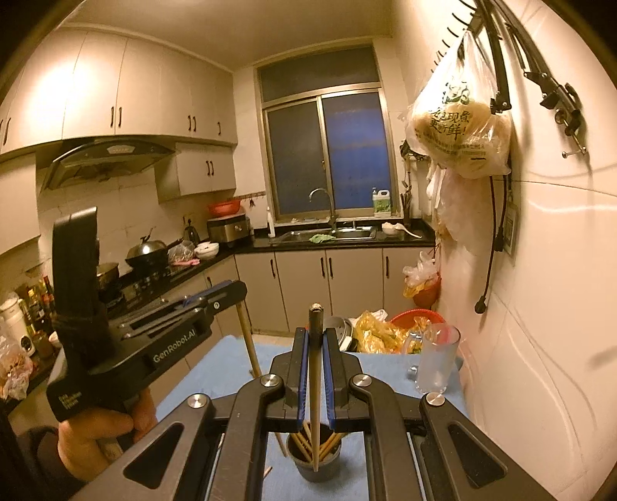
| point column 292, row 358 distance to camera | 9.5 cm. |
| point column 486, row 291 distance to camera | 52.6 cm. |
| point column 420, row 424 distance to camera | 6.2 cm. |
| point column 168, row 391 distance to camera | 105.9 cm. |
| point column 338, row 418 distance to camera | 6.7 cm. |
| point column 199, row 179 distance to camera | 163.2 cm. |
